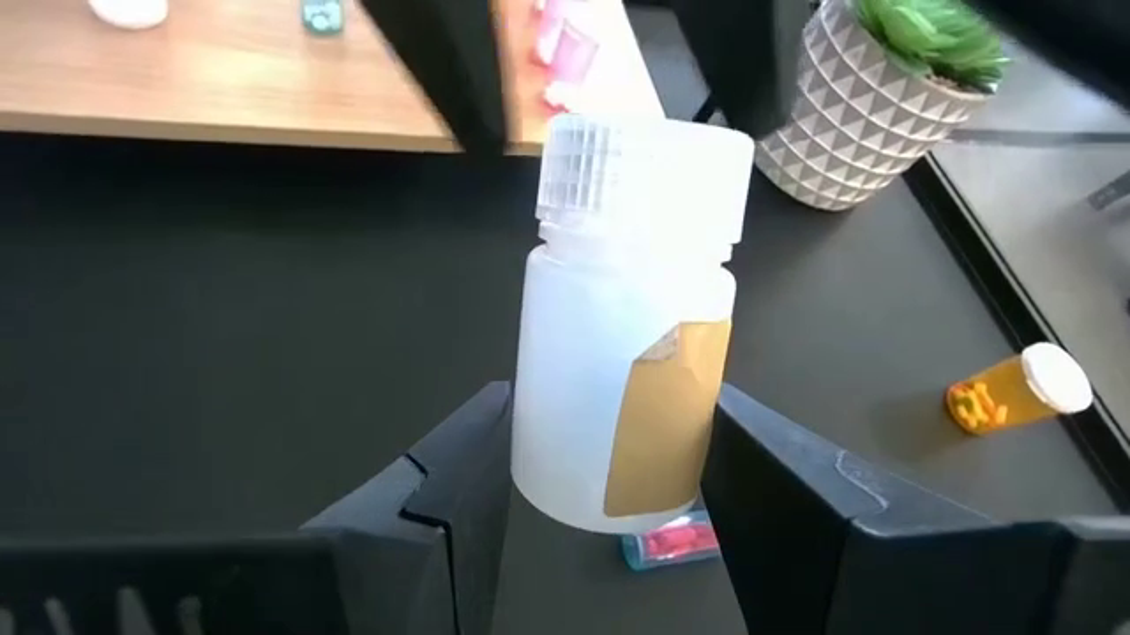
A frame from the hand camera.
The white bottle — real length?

6.0cm

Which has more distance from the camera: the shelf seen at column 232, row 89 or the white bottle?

The shelf

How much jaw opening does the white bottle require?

3.2cm

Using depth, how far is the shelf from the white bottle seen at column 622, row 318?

30.4cm

